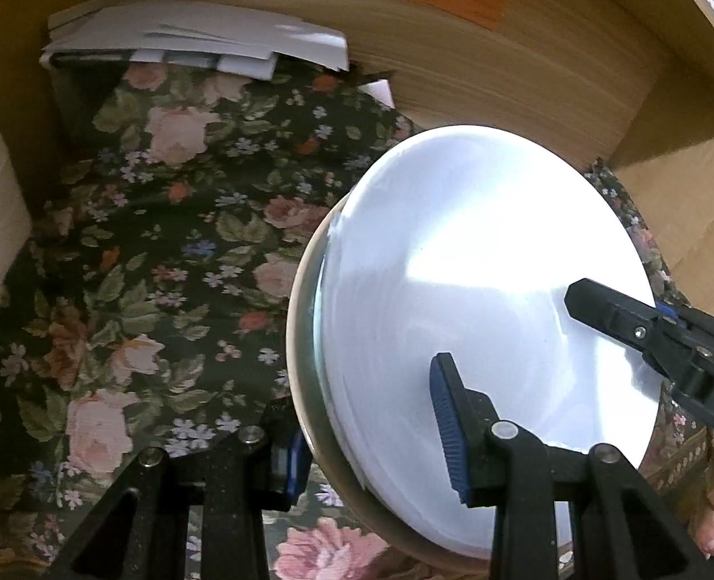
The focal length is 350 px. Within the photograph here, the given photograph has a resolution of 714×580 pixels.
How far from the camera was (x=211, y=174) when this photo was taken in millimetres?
282

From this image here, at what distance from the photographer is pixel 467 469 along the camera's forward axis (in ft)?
0.22

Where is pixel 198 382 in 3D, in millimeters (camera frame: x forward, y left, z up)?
(185, 93, -55)

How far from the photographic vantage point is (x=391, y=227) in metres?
0.11

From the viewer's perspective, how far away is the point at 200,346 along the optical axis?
20.1 cm

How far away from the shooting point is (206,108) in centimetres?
22.9

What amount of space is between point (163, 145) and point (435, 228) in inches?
9.19

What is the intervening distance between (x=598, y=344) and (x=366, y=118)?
0.28 m

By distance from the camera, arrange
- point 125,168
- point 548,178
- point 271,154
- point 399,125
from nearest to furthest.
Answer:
1. point 548,178
2. point 125,168
3. point 271,154
4. point 399,125

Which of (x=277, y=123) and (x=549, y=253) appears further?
(x=277, y=123)

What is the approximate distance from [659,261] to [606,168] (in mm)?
196

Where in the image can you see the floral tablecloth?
(152,252)

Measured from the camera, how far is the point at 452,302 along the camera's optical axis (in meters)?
0.14

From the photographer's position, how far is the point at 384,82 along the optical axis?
31.0 cm

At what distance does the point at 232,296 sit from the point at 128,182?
146mm

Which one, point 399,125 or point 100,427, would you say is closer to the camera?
point 100,427

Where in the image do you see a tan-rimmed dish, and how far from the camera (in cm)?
(302, 365), 8.6 cm

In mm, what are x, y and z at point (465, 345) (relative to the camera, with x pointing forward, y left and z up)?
(133, -43, -22)

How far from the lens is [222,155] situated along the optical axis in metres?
0.27
